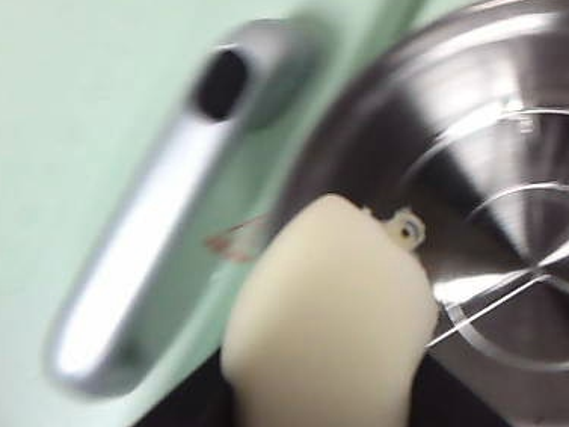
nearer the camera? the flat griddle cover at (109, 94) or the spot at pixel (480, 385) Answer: the spot at pixel (480, 385)
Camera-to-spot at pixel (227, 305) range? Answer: approximately 0.252 m
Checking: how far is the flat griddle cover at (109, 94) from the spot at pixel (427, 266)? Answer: approximately 0.132 m
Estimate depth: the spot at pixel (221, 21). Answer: approximately 0.243 m
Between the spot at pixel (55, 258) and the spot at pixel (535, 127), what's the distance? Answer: approximately 0.178 m
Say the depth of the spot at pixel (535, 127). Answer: approximately 0.208 m
